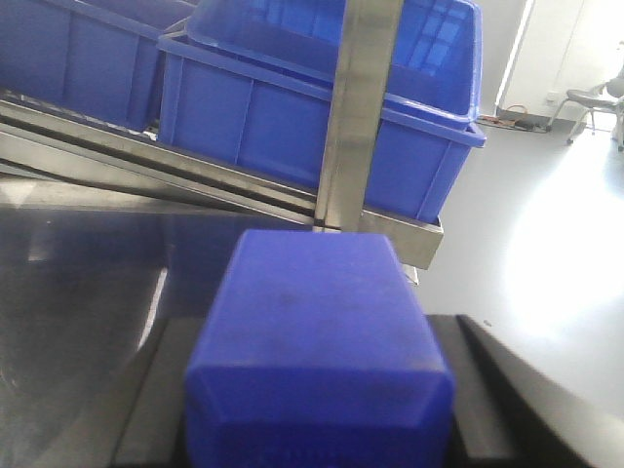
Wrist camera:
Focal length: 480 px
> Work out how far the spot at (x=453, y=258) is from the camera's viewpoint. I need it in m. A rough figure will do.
The spot at (x=453, y=258) sits about 2.10 m away.
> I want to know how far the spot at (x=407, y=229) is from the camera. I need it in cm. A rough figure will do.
71 cm from the camera.
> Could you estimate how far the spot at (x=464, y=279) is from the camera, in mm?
Looks like 1959 mm.
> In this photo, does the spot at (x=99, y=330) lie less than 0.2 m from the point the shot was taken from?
no
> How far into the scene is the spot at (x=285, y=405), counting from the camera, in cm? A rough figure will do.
The depth is 7 cm.
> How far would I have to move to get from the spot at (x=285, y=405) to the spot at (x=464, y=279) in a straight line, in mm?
That's roughly 2001 mm.
